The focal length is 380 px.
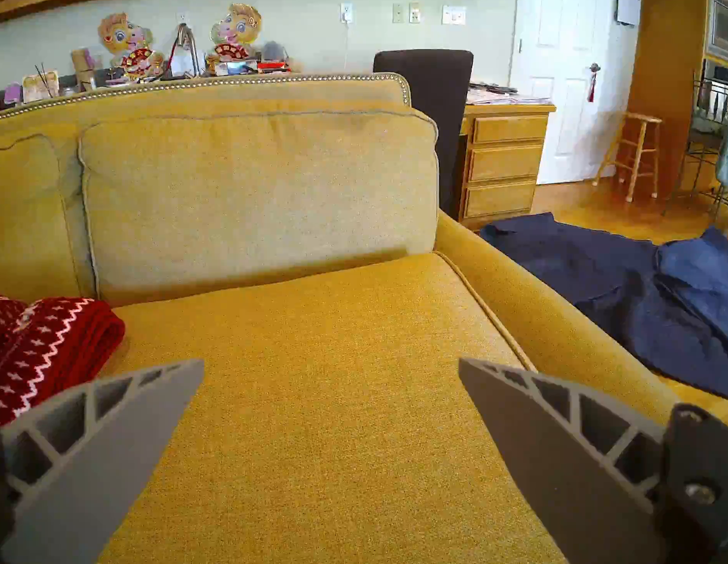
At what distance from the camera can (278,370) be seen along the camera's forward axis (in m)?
0.38

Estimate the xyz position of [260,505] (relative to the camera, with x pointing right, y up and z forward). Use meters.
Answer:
(-0.074, -0.165, 0.263)

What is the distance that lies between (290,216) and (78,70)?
1.75 m

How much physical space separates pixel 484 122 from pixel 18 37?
8.151ft

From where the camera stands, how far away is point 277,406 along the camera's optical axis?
1.109 feet

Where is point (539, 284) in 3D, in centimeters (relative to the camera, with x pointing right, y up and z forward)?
(28.9, -0.5, 61.9)

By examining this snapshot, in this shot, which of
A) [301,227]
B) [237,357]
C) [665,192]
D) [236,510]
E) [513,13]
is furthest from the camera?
[665,192]

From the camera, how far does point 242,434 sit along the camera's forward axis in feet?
1.03

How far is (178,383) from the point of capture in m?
0.09

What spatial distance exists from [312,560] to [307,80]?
84.7 centimetres

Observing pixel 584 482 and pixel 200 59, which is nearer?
pixel 584 482

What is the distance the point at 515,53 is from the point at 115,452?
9.535 ft

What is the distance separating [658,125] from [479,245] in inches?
113.52

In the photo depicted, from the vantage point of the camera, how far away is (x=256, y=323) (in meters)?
0.44

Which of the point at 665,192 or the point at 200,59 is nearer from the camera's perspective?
the point at 200,59

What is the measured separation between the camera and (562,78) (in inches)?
97.95

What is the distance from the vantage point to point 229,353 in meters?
0.39

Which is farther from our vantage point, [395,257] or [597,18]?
[597,18]

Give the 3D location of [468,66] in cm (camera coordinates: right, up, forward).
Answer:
(44.6, 89.3, 148.7)

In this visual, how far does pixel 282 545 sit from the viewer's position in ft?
0.79

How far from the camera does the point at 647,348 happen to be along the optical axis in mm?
1381

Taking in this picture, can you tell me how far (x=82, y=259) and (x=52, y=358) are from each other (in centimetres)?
37.2

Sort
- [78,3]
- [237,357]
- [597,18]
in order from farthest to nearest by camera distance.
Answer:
1. [597,18]
2. [78,3]
3. [237,357]
